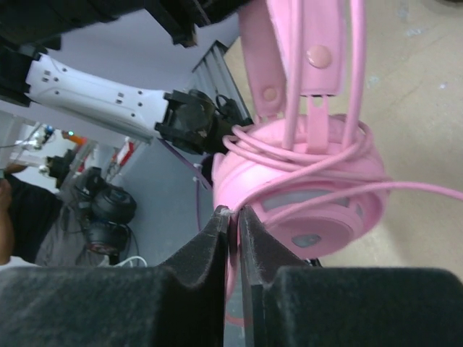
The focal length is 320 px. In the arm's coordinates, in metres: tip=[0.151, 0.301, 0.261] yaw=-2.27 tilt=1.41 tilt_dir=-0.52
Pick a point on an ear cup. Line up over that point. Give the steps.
Ear cup: at (301, 181)
Going straight down, the gripper lands at: (288, 226)
Offset right in the image ≈ 0.021 m
Offset up in the image ≈ 0.016 m
Image right, in the arm's axes = (cos(yaw), sin(yaw)) = (cos(-2.27), sin(-2.27)) = (-0.644, -0.765)
Image up, in the arm's axes = (-sin(yaw), cos(yaw)) = (0.765, -0.644)
Move = offset right * image right + offset up * image up = 0.021 * (-0.644, -0.765) + 0.016 * (0.765, -0.644) = (-0.001, -0.026) m
New position = tip + move = (0.151, 0.301) + (-0.001, -0.026) = (0.150, 0.275) m
Length of the move = sqrt((-0.001)^2 + (-0.026)^2) = 0.026 m
Lined up already (within 0.02 m)? 0.026 >= 0.02, so no
